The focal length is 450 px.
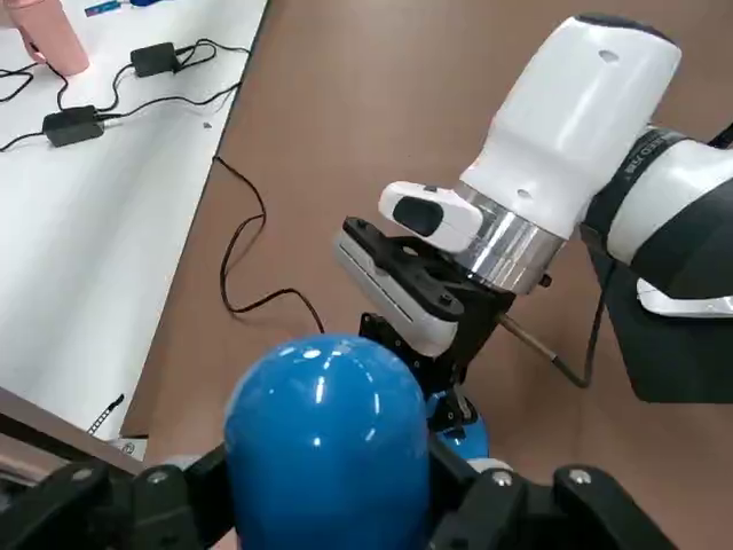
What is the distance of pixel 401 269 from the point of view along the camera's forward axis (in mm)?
266

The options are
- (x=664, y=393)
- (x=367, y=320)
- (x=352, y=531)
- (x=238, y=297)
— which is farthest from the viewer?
(x=238, y=297)

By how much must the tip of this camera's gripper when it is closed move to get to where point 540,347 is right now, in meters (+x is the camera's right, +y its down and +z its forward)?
(0.125, -0.006, 0.146)

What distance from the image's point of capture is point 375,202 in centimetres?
62.2

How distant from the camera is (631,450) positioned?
16.09 inches

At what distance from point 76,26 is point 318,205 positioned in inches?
35.90

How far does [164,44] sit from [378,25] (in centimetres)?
44.0

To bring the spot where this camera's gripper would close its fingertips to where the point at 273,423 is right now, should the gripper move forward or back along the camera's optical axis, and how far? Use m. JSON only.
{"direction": "back", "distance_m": 0.045}

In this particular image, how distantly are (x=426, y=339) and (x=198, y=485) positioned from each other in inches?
6.30

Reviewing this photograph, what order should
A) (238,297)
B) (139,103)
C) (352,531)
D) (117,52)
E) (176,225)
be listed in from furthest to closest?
(117,52) → (139,103) → (176,225) → (238,297) → (352,531)

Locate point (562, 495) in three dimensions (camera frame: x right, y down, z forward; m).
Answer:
(0.042, 0.046, 0.095)

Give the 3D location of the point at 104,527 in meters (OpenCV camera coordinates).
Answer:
(-0.054, 0.050, 0.090)

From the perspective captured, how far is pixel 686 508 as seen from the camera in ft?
1.243

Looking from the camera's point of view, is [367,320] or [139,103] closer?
[367,320]

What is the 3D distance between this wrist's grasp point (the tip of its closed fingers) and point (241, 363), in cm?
36.2

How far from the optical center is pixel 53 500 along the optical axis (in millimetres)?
90

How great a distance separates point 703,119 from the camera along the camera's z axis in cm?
67.4

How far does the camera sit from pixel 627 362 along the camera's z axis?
0.458 m

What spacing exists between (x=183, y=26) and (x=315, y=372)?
1.149 meters

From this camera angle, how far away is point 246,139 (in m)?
0.732

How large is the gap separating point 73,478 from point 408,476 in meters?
0.079

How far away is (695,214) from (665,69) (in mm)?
87

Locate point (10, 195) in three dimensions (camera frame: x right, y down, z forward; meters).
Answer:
(-0.569, -0.137, 0.701)

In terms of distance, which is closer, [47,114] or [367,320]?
[367,320]

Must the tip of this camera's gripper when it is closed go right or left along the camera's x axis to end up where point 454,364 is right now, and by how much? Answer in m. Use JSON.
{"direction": "right", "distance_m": 0.070}

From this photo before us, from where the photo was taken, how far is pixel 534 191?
0.275m

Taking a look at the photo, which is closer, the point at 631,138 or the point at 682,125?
the point at 631,138
